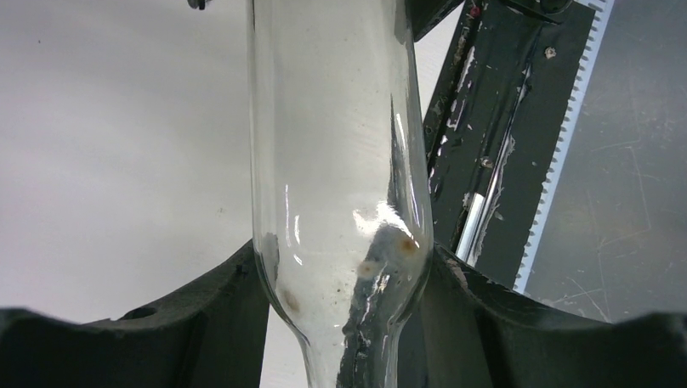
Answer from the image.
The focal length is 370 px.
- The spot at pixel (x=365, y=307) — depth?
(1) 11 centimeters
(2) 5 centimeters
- 1
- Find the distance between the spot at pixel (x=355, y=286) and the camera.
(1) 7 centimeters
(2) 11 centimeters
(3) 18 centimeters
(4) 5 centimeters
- 2
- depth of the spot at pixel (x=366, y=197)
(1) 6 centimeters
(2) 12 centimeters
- 2
